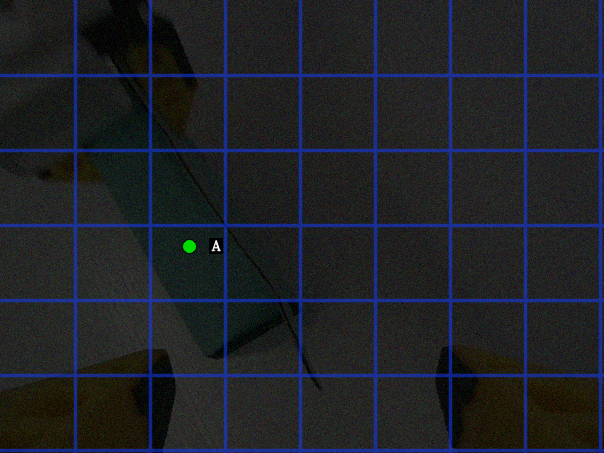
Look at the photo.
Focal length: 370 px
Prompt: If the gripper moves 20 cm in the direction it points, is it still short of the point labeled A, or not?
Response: nope

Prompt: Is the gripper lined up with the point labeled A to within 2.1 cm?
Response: nope

